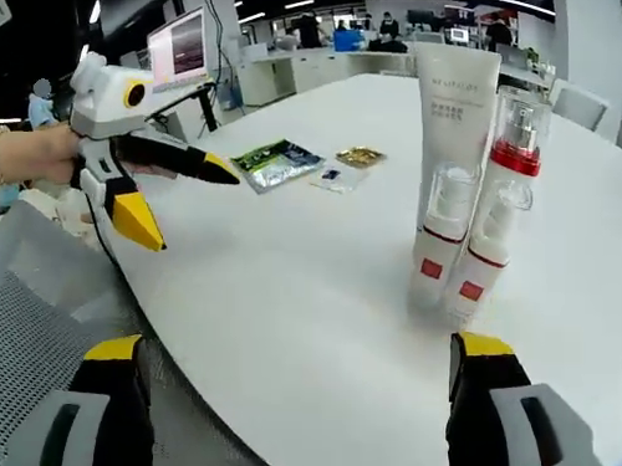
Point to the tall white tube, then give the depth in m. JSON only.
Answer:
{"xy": [455, 136], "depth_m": 0.154}

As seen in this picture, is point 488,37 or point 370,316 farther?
point 488,37

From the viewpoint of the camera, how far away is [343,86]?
86.0cm

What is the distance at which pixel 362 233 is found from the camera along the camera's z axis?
28.0cm

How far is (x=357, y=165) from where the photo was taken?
38.7cm

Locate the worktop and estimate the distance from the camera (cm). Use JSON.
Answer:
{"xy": [302, 297], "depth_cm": 22.9}

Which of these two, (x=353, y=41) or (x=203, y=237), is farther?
(x=353, y=41)

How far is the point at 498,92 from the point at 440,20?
214.14 inches

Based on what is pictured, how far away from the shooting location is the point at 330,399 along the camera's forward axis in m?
0.158

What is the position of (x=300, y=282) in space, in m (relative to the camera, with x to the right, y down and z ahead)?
(-0.010, 0.046, 0.242)

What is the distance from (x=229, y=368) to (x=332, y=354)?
82mm

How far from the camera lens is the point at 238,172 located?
16.90 inches

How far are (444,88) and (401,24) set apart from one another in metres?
5.731

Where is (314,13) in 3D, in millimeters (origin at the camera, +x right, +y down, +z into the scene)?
(136, -4680, 4166)

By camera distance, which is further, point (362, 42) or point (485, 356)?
point (362, 42)

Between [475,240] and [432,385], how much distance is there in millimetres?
108

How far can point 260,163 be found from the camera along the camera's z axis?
1.419 feet

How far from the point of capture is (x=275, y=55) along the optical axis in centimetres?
298.2

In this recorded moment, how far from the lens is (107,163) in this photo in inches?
6.39
